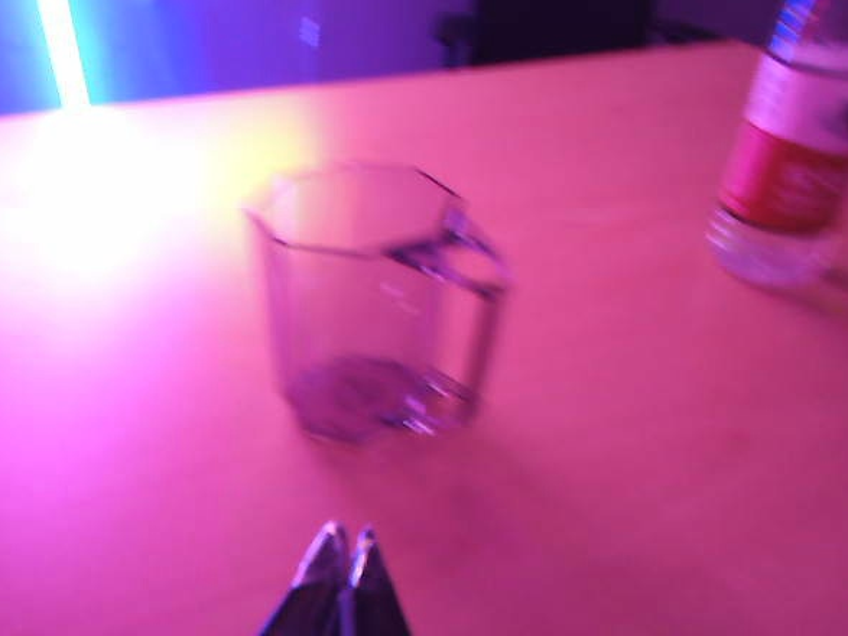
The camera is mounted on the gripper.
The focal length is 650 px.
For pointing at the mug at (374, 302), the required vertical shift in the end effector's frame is down.
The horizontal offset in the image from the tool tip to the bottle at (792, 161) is 21cm to the right.
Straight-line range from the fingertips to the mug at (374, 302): 15cm.
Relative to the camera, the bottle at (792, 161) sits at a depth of 35cm.
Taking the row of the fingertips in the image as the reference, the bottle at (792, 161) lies above it.
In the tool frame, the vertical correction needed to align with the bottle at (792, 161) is 3cm down.
